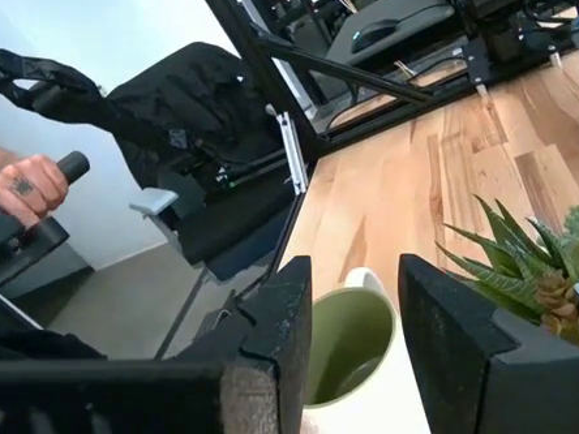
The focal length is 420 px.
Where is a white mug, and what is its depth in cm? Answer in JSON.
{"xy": [360, 389], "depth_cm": 24.0}
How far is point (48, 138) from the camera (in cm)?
290.4
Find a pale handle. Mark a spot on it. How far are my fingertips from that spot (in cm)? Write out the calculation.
Where the fingertips would meet: pixel (358, 273), depth ≈ 10.9 cm
Pale handle: pixel (360, 278), depth ≈ 33.3 cm
Forward = object depth - fingertip depth = 33.3 - 10.9 = 22.4 cm
Right of the fingertips ≈ 2.3 cm
Down from the fingertips ≈ 4.2 cm
Distance = √(forward² + right² + down²) = √(22.4² + 2.3² + 4.2²) = 22.9 cm
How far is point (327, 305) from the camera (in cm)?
32.5
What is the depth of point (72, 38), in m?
2.485
